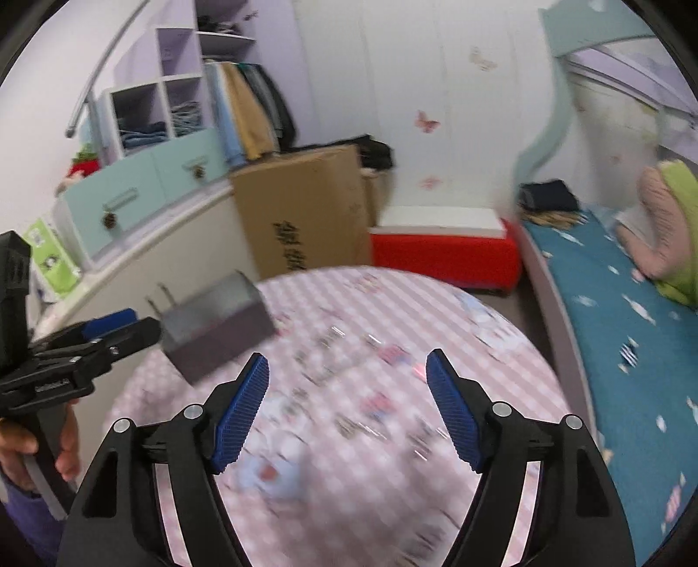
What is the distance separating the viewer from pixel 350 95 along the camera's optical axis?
3.931 feet

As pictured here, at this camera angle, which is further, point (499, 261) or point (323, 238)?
point (499, 261)

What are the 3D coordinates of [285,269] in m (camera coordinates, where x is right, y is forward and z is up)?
(-0.251, 1.143, 0.090)

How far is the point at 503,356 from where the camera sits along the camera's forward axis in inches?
10.10

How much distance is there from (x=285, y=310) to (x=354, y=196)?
757 millimetres

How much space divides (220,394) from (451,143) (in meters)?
1.537

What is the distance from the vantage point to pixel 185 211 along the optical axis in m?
0.864

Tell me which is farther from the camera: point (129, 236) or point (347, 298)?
point (129, 236)

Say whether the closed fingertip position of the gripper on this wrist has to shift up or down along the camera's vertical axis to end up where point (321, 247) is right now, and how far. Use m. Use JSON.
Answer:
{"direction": "up", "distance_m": 0.202}

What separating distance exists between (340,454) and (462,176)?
1.503 meters

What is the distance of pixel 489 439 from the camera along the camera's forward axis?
62 millimetres

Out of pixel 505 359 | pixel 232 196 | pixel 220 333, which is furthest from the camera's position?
pixel 232 196

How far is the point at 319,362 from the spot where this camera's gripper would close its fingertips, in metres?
0.183

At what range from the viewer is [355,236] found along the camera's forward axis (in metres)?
1.081

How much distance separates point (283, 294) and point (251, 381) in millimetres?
336

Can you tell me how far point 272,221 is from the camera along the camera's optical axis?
3.306 feet

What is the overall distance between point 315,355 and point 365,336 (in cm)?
6.4

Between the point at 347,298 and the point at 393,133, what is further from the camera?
the point at 393,133

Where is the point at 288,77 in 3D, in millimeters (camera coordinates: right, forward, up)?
(-312, 1142, 1194)

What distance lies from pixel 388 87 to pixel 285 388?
148.3 centimetres

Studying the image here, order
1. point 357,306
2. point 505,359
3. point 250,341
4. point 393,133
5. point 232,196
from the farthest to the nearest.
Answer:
point 393,133 > point 232,196 > point 357,306 > point 250,341 > point 505,359

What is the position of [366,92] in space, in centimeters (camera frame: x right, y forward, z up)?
(11.9, 117.0, 107.1)

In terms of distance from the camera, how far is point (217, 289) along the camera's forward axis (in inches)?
14.11

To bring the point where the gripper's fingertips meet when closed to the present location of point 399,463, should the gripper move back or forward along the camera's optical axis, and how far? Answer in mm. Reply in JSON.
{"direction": "forward", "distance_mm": 65}

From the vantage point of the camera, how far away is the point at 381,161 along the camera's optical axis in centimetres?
123.6

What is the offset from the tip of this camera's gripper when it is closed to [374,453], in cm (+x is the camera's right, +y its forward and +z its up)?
(2.6, 7.7, -10.7)

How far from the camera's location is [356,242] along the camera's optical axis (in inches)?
42.84
